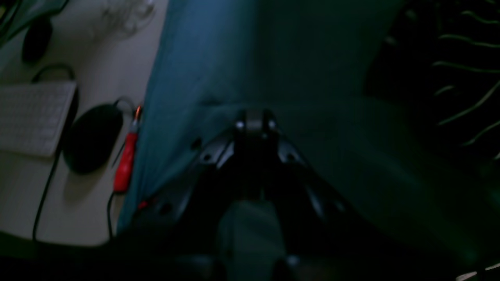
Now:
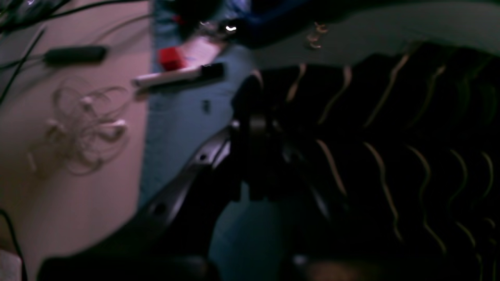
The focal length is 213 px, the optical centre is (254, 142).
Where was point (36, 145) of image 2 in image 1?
[91, 25]
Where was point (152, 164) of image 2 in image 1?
[167, 28]
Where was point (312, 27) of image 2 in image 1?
out of view
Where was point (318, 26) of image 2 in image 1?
out of view
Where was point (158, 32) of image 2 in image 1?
out of view
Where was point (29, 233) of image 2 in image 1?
[87, 74]
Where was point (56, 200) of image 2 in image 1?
[103, 55]
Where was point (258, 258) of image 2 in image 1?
[233, 78]
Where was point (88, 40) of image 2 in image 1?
out of view
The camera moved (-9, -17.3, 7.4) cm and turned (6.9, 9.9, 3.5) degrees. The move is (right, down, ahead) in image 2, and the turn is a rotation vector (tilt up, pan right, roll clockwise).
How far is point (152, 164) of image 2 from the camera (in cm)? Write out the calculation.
Same point in image 1: (167, 28)
Lens distortion: small
Corrected for the turn = (167, 28) rotated by (-6.9, -9.9, -3.5) degrees = (120, 57)
Shift in y = 57 - 164 = -107 px
Pixels from centre = 57 - 142 = -85 px
Depth = (focal length · move down - pixels from centre · move ahead) / shift = (213 · (-17.3) - (-85) · 7.4) / (-107) = (-3684.9 - (-629)) / (-107) = -3055.9 / (-107) = 28.6 cm
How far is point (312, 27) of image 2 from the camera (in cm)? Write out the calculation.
Same point in image 1: out of view, so can't triangulate
Depth ≈ 35.4 cm
